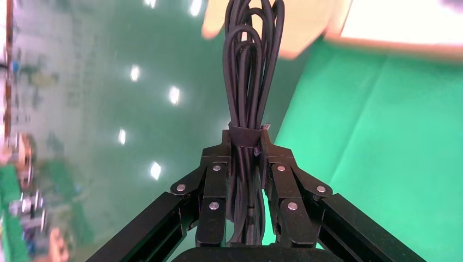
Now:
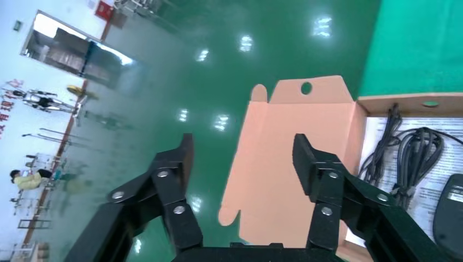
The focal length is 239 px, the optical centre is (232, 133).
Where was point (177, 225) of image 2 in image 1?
on the gripper
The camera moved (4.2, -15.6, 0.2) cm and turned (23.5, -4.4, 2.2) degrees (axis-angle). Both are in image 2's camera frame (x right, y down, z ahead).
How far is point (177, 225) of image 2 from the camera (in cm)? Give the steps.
Match in image 1: it moves with the camera, so can't triangulate
Estimated depth ≈ 8.5 cm
